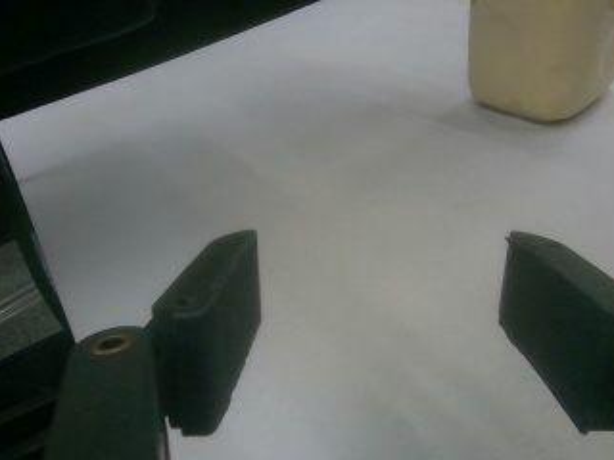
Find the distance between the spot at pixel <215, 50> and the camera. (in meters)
0.510 m
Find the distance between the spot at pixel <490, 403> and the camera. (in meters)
0.148 m
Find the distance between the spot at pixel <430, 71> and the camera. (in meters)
0.364 m
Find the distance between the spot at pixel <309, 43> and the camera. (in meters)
0.474 m
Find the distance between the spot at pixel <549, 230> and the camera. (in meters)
0.202 m
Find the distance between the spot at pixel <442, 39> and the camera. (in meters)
0.416 m
